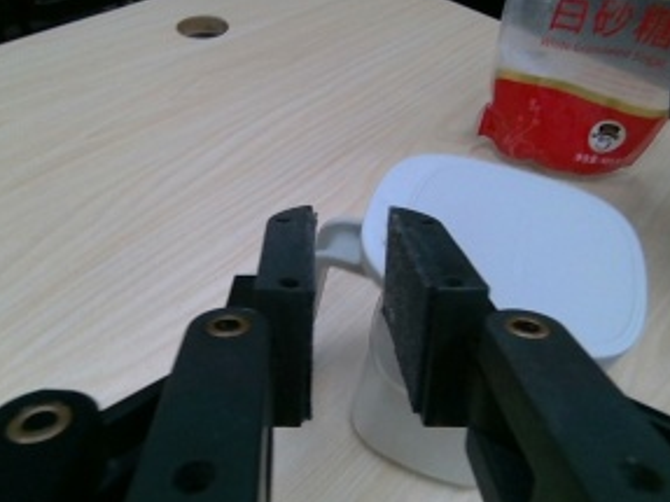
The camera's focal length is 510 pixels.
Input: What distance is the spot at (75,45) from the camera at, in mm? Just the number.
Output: 437
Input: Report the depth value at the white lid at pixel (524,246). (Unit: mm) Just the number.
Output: 177
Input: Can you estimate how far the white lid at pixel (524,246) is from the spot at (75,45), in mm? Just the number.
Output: 432
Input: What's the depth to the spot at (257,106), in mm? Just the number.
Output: 399
